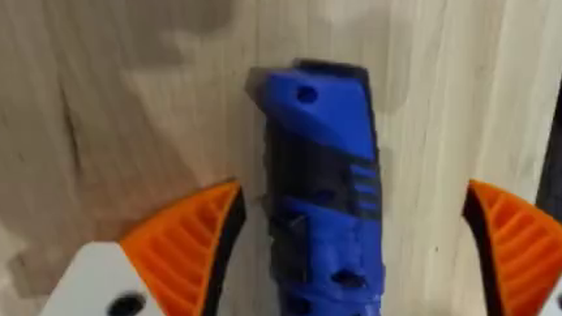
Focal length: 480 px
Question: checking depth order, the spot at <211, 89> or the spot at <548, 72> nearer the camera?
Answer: spot at <211, 89>

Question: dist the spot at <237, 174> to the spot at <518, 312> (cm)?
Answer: 11.8

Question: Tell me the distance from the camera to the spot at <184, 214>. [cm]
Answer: 17.8

